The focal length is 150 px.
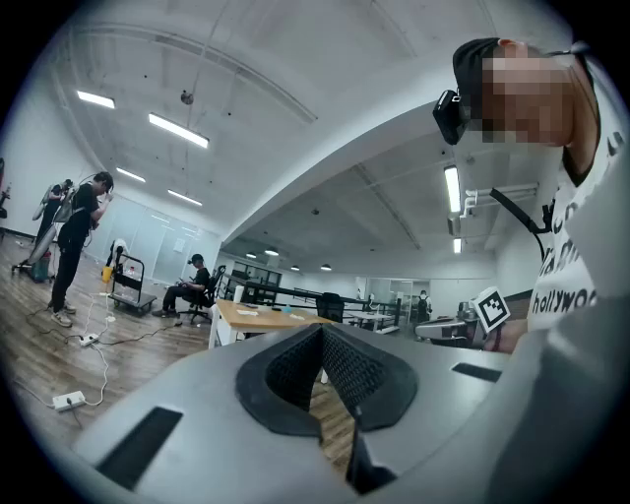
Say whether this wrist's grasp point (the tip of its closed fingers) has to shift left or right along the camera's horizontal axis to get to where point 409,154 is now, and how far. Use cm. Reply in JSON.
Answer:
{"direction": "right", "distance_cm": 153.4}

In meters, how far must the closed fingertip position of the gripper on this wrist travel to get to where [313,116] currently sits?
2.635

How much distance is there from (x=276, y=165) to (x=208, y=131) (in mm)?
1730

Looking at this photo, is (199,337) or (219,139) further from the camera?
(219,139)

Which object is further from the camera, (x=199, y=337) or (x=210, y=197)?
(x=210, y=197)

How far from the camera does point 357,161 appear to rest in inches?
45.14

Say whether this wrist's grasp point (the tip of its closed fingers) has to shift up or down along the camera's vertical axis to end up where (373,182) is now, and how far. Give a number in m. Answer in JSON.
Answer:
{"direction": "up", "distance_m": 1.497}

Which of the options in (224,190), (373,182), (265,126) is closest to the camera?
(265,126)

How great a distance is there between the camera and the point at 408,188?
9.200 feet

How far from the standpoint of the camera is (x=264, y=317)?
4.021ft

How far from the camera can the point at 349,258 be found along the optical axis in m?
6.210

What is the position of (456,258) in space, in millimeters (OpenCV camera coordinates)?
(5116, 262, 4343)

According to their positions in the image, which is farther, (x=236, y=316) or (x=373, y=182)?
(x=373, y=182)

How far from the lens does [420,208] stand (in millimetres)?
3271

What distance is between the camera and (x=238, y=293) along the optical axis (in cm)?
150.8

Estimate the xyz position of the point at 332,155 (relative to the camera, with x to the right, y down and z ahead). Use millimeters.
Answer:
(121, -813, 1125)

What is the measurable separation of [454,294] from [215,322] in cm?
649.2

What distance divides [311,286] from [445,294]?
17.172ft

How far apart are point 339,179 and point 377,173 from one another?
0.814m

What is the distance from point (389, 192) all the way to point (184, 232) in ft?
22.020

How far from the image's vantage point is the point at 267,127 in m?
2.170

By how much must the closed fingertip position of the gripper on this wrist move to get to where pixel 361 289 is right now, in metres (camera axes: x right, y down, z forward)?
(1.685, 1.439, 5.420)

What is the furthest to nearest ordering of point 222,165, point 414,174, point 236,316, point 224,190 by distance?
point 224,190
point 222,165
point 414,174
point 236,316

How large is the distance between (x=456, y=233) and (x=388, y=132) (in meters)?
3.473

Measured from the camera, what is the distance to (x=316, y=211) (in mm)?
3540

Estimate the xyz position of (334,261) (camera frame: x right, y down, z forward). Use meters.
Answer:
(0.710, 0.437, 6.431)

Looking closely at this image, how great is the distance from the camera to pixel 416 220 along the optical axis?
3761 mm
